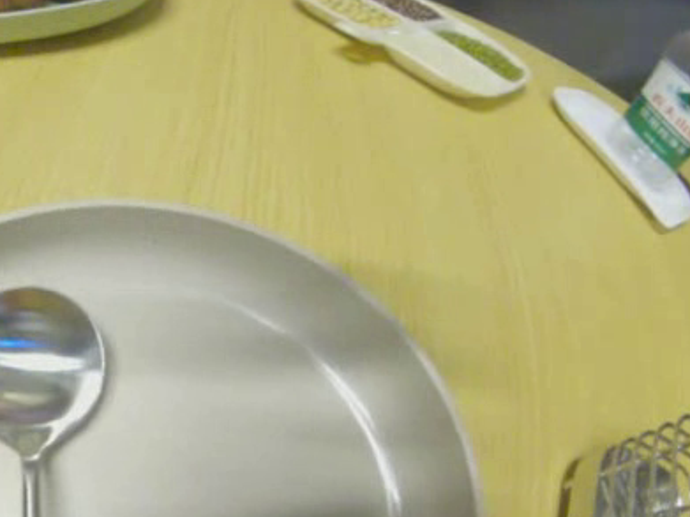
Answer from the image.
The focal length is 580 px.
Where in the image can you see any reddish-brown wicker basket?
No reddish-brown wicker basket in view.
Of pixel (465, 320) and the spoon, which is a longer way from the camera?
pixel (465, 320)
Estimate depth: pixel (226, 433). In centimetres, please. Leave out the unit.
15.9
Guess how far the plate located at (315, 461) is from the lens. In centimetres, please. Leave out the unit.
16.4
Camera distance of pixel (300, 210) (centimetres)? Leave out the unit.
24.3
